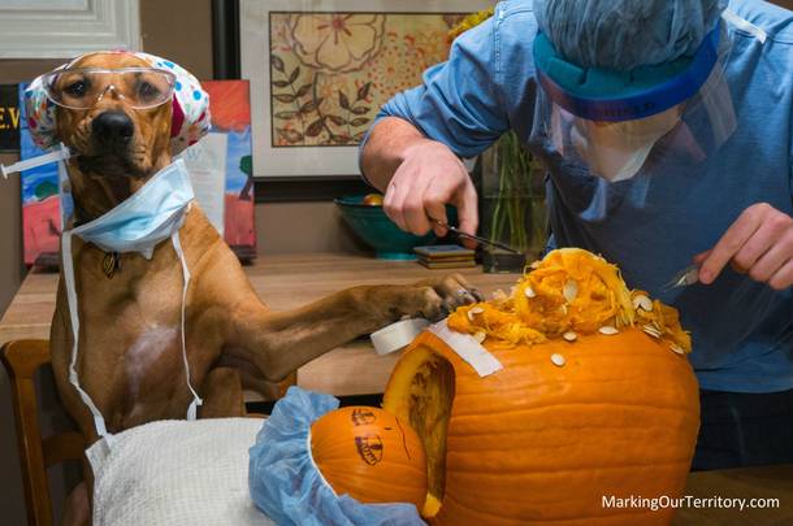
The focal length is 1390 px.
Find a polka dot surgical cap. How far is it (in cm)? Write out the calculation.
Position in the image: (181, 101)
Edges: (25, 108), (208, 104)
Size in the image = √((208 - 25)² + (108 - 104)²) = 183 px
Real size ≈ 28.4 cm
Depth = focal length × real size / size in the image = 1390 × 28.4 / 183 = 215.7 cm
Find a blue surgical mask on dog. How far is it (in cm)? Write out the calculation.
Position in the image: (142, 239)
Edges: (98, 431), (178, 159)
Size in the image = √((178 - 98)² + (431 - 159)²) = 284 px
Real size ≈ 42.8 cm
Depth = focal length × real size / size in the image = 1390 × 42.8 / 284 = 209.5 cm
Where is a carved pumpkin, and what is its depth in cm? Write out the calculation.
Position in the image: (369, 456)
Edges: (312, 425), (425, 486)
Size in the image = √((425 - 312)² + (486 - 425)²) = 128 px
Real size ≈ 14.5 cm
Depth = focal length × real size / size in the image = 1390 × 14.5 / 128 = 157.5 cm
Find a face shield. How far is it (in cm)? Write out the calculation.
Position in the image: (635, 112)
Edges: (538, 117), (731, 104)
Size in the image = √((731 - 538)² + (117 - 104)²) = 193 px
Real size ≈ 22.8 cm
Depth = focal length × real size / size in the image = 1390 × 22.8 / 193 = 164.2 cm
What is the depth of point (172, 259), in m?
2.170
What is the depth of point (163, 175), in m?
2.101
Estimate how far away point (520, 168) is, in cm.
296.3
